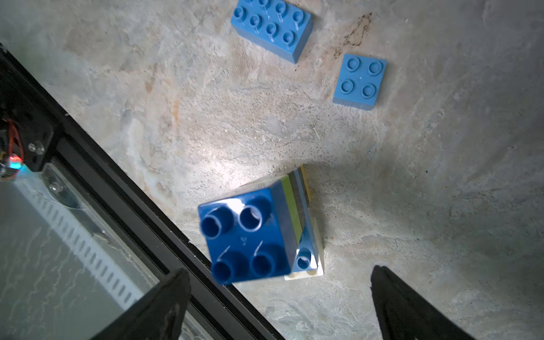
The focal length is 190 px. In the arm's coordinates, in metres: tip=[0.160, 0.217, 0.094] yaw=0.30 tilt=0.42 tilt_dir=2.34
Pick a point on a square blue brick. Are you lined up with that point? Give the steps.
Square blue brick: at (361, 71)
Going straight down, the gripper lands at: (297, 214)
Gap right in the image ≈ 0.049 m
Gap up in the image ≈ 0.115 m
Image right, in the arm's axes = (cos(yaw), sin(yaw)) = (cos(0.30), sin(0.30)) = (0.955, 0.296)
Image up, in the arm's axes = (-sin(yaw), cos(yaw)) = (-0.296, 0.955)
Move = gap right · image right + gap up · image up = 0.049 · (0.955, 0.296) + 0.115 · (-0.296, 0.955) = (0.013, 0.124) m
Goal = tip + move = (0.160, 0.217) + (0.013, 0.124) = (0.173, 0.341) m
Distance to move = √(0.013² + 0.124²) = 0.125 m
Lined up (within 0.02 m)? 0.125 ≥ 0.02, so no
